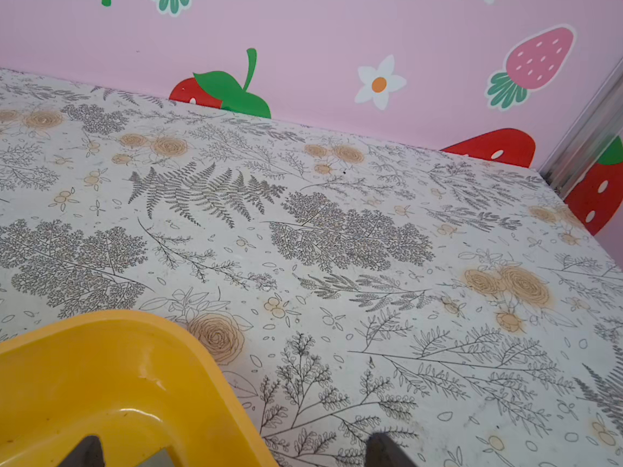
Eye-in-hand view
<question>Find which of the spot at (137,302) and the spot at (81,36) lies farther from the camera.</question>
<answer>The spot at (81,36)</answer>
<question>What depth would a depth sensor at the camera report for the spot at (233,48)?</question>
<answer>Approx. 479 millimeters</answer>
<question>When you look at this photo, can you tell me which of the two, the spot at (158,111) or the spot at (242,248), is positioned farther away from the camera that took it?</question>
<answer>The spot at (158,111)</answer>
